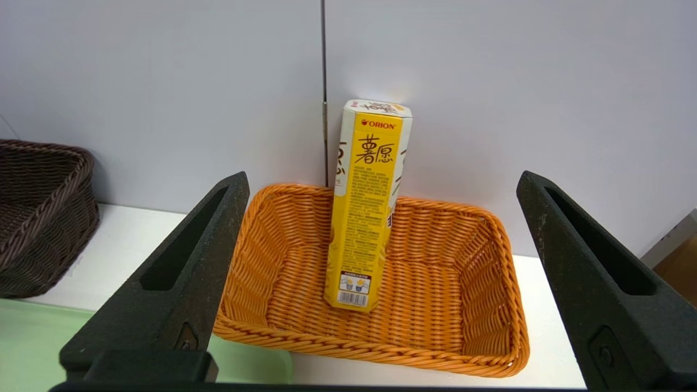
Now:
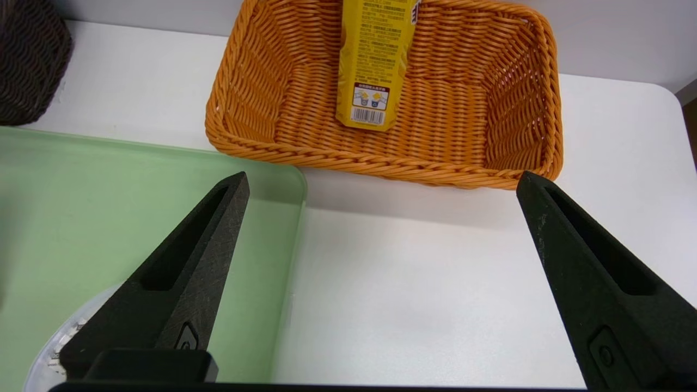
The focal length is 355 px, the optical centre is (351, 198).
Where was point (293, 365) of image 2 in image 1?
out of view
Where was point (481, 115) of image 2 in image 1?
[456, 295]
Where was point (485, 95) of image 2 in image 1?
[458, 276]
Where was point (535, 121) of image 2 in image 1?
[500, 306]
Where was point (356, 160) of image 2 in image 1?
[341, 346]
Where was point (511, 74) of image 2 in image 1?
[476, 260]
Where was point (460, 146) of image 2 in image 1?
[439, 325]
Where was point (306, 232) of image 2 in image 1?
out of view
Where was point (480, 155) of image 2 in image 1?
[458, 335]
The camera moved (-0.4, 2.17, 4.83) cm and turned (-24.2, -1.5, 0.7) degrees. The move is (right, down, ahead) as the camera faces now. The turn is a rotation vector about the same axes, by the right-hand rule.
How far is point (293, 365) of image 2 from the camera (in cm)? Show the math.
In image 1: out of view, so can't triangulate
Depth ~ 30.5 cm
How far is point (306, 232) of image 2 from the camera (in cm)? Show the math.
In image 1: out of view, so can't triangulate
Depth ~ 35.0 cm
